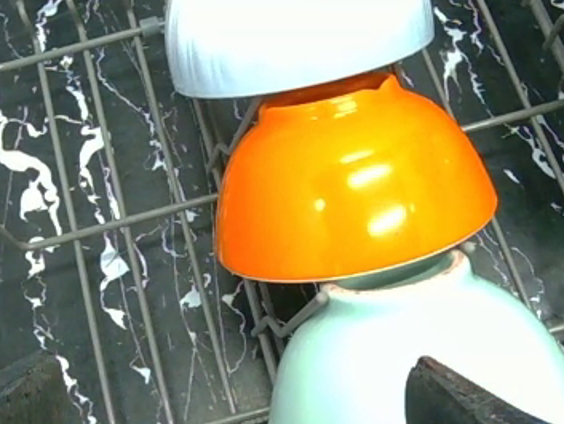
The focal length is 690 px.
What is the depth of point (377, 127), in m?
0.252
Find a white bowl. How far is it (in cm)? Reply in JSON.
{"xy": [299, 8], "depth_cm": 25.6}
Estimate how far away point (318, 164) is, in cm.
24.9
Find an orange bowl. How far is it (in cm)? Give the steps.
Pixel: (357, 191)
Endpoints: (217, 209), (474, 148)
Span in the image = sqrt((474 - 217)**2 + (209 - 148)**2) = 264 px
Actual span ~ 10.2 cm
Depth = focal length * actual span / span in the image = 690 * 10.2 / 264 = 26.7 cm
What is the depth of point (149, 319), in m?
0.361
